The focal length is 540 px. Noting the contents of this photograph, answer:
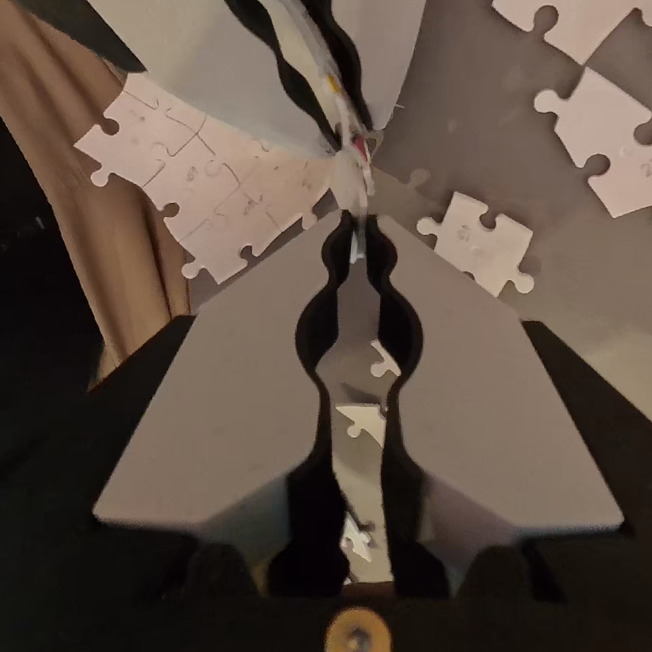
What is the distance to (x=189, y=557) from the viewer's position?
2.54 inches

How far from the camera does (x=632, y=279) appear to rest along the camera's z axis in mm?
140

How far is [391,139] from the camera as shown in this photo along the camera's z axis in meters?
0.16

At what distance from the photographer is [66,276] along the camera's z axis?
31.6cm

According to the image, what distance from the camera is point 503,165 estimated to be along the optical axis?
143mm

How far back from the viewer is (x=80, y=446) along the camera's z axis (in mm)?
76

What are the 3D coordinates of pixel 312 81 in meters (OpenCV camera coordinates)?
(-0.003, -0.061, 0.129)

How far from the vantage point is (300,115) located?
0.402ft

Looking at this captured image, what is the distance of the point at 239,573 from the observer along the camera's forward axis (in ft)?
0.20

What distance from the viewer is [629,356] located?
0.15m

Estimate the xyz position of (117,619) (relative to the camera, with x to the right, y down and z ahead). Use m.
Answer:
(-0.019, 0.027, 0.056)
